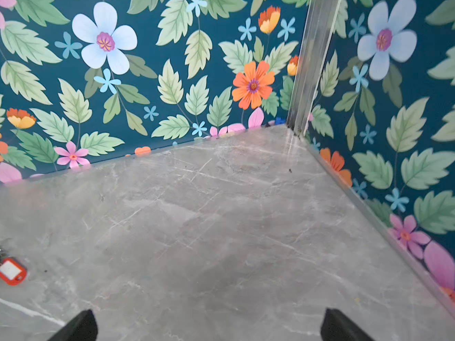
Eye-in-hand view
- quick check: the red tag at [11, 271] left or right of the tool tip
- Left.
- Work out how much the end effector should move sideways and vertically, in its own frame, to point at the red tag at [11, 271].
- Left 25.9 cm and down 14.1 cm.
